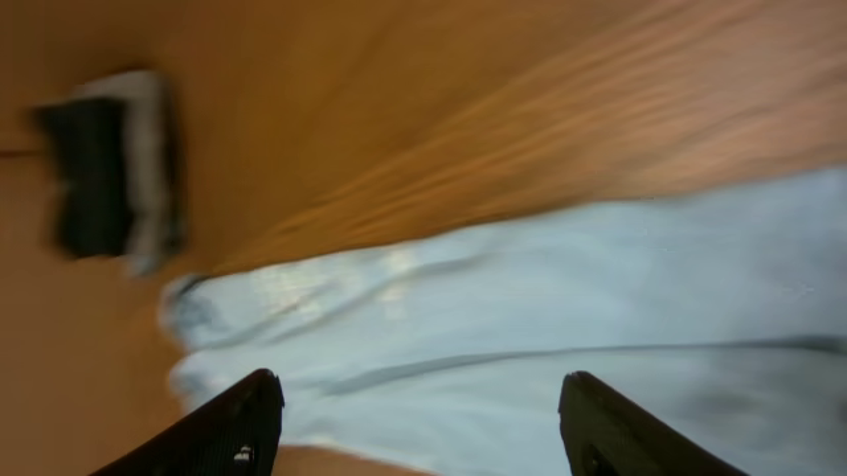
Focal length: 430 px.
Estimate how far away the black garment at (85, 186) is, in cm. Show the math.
Real span: about 22.4 cm
Endpoints: (78, 101), (91, 255)
Span in pixels = sqrt((91 - 78)^2 + (255 - 101)^2) = 155 px
Distance from the camera = focal length * real span / span in pixels = 430 * 22.4 / 155 = 62.1 cm
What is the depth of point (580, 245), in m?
0.25
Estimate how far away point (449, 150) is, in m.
0.31
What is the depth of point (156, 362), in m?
0.77
